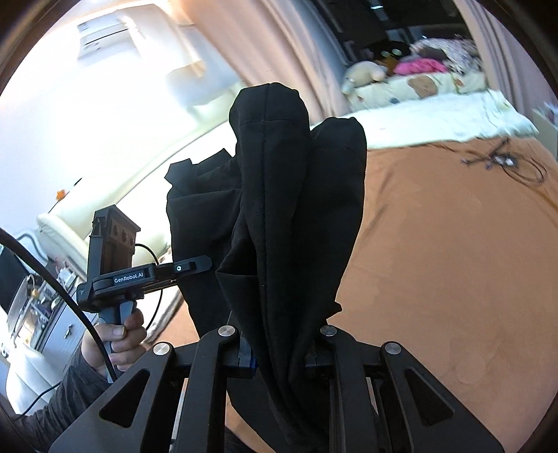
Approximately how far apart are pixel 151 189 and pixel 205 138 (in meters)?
0.46

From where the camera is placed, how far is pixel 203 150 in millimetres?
1154

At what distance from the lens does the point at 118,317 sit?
18.6cm

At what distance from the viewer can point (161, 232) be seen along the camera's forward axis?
96.3 centimetres

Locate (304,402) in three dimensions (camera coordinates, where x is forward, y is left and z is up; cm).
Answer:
(7.9, -1.3, -7.8)

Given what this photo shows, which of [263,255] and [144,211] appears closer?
[263,255]

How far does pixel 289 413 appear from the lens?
7.9 centimetres

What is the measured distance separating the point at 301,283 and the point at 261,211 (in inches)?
1.35

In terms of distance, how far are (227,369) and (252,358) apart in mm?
11

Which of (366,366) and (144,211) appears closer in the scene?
(366,366)

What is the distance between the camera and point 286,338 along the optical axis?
0.08 meters

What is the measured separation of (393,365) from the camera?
61 mm

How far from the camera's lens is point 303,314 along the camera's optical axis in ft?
0.28

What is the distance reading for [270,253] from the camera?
0.270ft

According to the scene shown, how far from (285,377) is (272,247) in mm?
53

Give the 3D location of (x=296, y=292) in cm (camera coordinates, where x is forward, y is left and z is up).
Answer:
(8.9, -0.8, -2.4)

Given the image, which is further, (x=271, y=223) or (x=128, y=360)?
(x=128, y=360)

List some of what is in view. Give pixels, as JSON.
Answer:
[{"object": "black cable", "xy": [502, 164]}, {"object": "garment", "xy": [289, 195]}, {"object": "brown bedspread", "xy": [453, 261]}, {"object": "white sheet", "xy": [436, 118]}]
